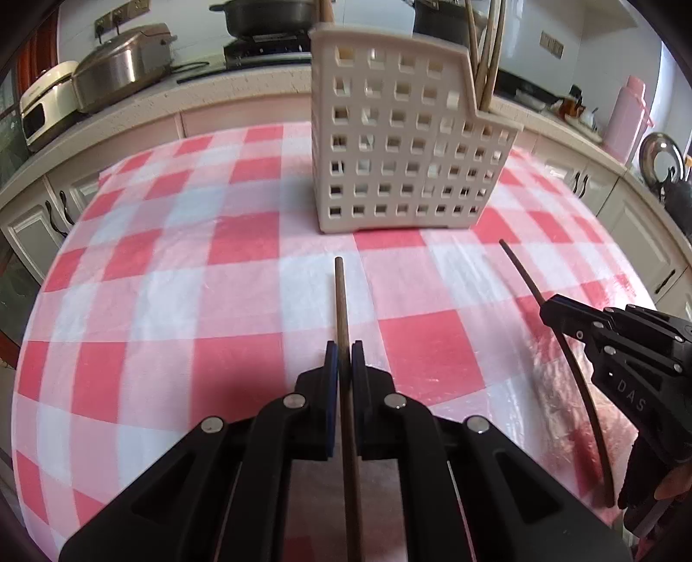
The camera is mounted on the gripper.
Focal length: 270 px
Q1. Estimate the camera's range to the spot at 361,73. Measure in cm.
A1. 10.8cm

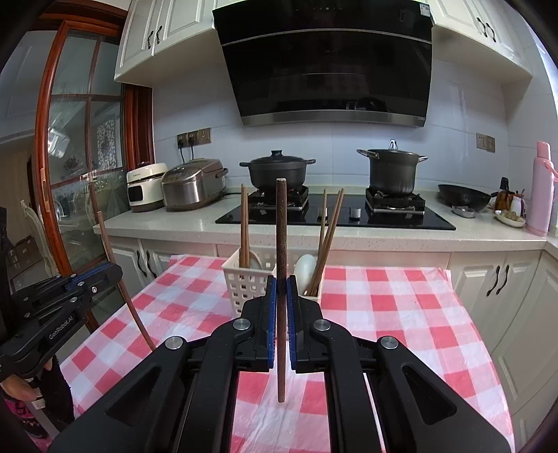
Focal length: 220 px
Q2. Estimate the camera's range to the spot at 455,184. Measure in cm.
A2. 89.3cm

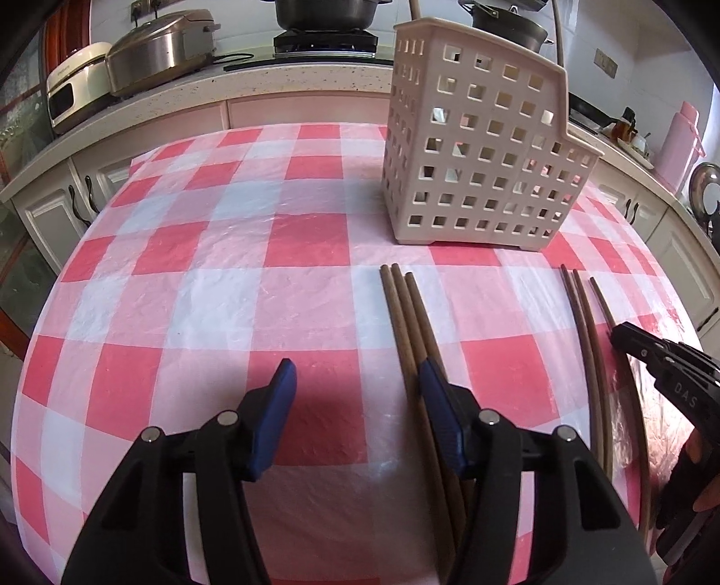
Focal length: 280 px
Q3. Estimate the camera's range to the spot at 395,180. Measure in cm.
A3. 17.6cm

